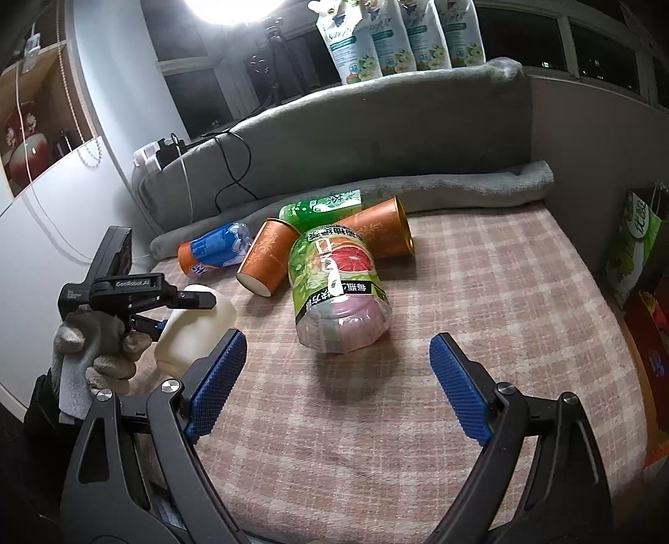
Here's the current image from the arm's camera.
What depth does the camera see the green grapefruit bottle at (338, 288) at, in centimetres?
Close to 18.2 cm.
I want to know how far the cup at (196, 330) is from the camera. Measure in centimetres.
It's 22.9 cm away.
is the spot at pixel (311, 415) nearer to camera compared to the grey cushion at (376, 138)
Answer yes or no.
Yes.
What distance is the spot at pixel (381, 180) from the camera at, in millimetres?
It's 356 mm away.
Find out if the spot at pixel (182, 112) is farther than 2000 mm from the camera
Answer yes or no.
No.
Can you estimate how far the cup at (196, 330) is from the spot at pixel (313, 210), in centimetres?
Roughly 20.7 cm in a straight line.
